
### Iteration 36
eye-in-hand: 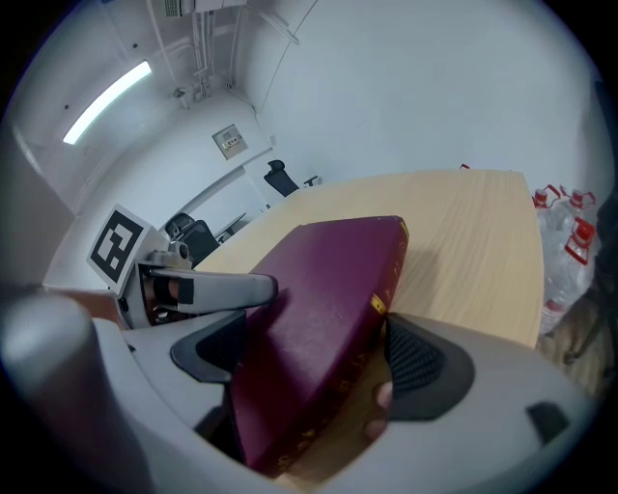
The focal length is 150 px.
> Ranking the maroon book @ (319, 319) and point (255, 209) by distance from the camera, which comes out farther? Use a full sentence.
Between the maroon book @ (319, 319) and point (255, 209), the object deeper in the scene is point (255, 209).

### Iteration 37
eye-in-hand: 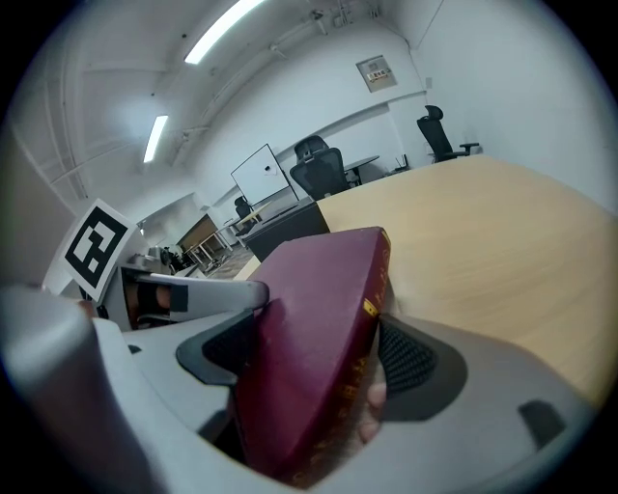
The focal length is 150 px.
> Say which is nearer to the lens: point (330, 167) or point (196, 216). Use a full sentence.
The nearer to the camera, of point (330, 167) and point (196, 216), is point (330, 167).

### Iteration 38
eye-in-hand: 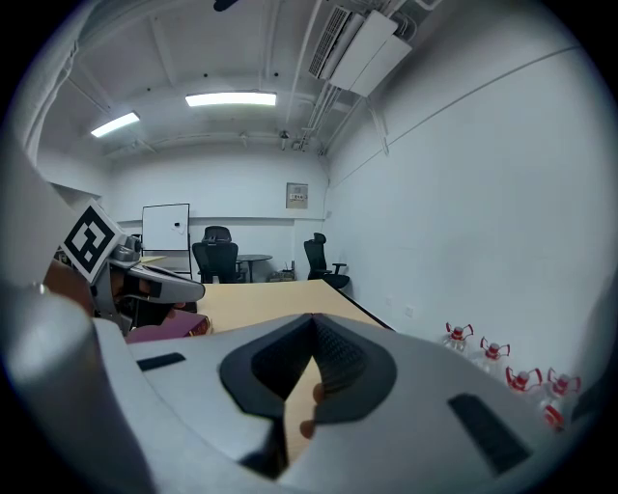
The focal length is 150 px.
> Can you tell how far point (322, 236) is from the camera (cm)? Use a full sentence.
From the viewpoint of this photo, point (322, 236) is 226.3 centimeters away.
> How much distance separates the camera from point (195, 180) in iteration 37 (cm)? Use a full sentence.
The distance from the camera to point (195, 180) in iteration 37 is 326.8 centimeters.
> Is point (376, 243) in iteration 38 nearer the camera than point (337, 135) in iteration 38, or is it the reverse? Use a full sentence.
When point (376, 243) in iteration 38 and point (337, 135) in iteration 38 are compared by distance to the camera, the closer is point (376, 243) in iteration 38.
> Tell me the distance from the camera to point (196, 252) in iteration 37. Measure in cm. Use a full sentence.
Looking through the camera, point (196, 252) in iteration 37 is about 441.5 centimeters away.
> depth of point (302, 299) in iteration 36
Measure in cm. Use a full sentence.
The distance from the camera to point (302, 299) in iteration 36 comes out to 10.8 centimeters.
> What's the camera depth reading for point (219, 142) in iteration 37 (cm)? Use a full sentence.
Point (219, 142) in iteration 37 lies at roughly 252.1 centimeters from the camera.
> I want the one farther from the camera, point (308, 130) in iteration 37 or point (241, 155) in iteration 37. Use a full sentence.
Between point (308, 130) in iteration 37 and point (241, 155) in iteration 37, the one lying at greater depth is point (241, 155) in iteration 37.
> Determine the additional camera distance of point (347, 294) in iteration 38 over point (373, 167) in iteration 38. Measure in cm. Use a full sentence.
Point (347, 294) in iteration 38 sits deeper in the scene than point (373, 167) in iteration 38, by 63.3 centimeters.
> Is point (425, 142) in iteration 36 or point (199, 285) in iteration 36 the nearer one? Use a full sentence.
In the comparison between point (425, 142) in iteration 36 and point (199, 285) in iteration 36, the closer to the camera is point (199, 285) in iteration 36.
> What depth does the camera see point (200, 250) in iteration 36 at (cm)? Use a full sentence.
The z-distance from the camera to point (200, 250) in iteration 36 is 122.7 centimeters.
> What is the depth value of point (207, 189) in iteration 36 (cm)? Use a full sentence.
From the lens, point (207, 189) in iteration 36 is about 213.2 centimeters away.
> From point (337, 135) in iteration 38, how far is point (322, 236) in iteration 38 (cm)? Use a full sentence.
The vector from point (337, 135) in iteration 38 to point (322, 236) in iteration 38 has a length of 194.4 centimeters.
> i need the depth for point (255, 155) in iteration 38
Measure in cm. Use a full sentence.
Seen from the camera, point (255, 155) in iteration 38 lies at a depth of 260.0 centimeters.
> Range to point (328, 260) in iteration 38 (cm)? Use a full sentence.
The distance from the camera to point (328, 260) in iteration 38 comes out to 299.6 centimeters.
